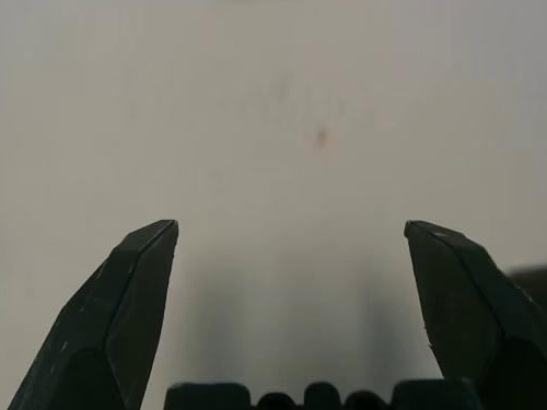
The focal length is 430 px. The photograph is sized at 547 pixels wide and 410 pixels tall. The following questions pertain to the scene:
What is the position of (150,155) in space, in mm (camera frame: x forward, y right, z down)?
(178, -52, -21)

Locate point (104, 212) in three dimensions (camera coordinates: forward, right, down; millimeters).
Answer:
(170, -68, 3)

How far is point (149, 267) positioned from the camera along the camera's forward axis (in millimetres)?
100

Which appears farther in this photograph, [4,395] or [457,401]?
[4,395]

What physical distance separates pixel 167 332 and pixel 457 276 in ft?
0.380

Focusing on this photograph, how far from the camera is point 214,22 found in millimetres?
196

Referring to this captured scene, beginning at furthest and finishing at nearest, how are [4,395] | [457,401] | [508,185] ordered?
[508,185]
[4,395]
[457,401]

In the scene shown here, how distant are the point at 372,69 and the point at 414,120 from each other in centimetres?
3.2

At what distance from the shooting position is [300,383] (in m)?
0.180

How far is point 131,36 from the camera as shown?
184 millimetres

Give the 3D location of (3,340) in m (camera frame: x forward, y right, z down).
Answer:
(0.153, -0.100, 0.050)

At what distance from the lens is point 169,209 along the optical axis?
0.580 feet

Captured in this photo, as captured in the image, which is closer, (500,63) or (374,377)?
(374,377)

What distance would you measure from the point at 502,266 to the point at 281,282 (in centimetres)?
11.1

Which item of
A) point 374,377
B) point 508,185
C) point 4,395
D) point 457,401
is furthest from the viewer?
point 508,185

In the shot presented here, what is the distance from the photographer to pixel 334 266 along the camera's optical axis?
19.2cm

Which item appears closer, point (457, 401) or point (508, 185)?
point (457, 401)

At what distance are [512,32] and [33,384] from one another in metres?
0.272

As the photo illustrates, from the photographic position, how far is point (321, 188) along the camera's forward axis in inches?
7.72

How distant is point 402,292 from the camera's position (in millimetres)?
198

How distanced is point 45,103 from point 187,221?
76mm

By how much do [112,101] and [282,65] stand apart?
0.079 meters

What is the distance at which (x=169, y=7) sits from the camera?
0.628 feet
